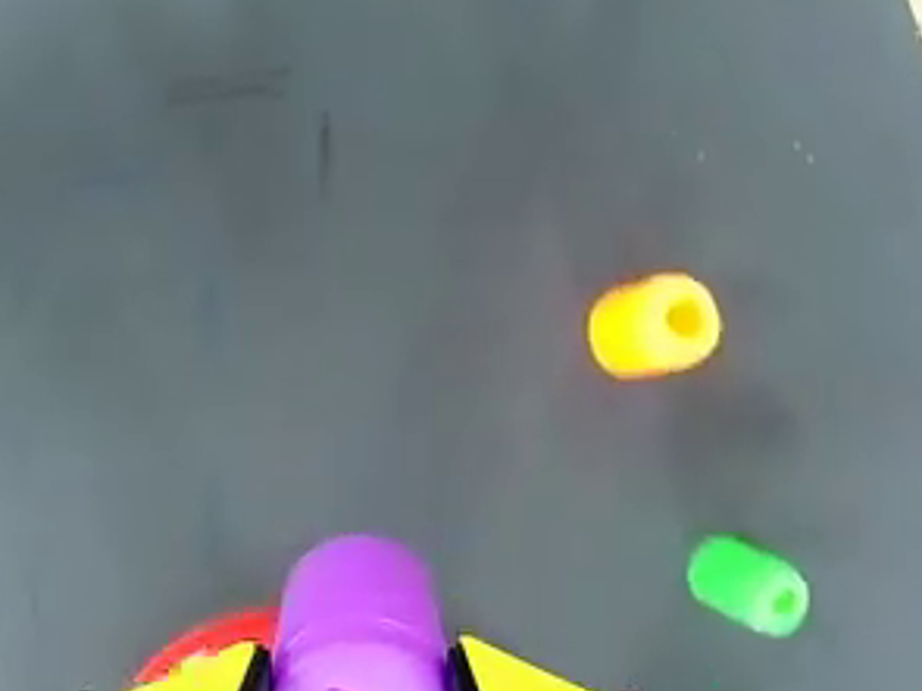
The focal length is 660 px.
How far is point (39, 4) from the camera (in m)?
0.24
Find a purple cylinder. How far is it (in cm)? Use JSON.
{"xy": [357, 620], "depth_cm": 10.5}
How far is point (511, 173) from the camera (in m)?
0.24
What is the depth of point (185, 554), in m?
0.25
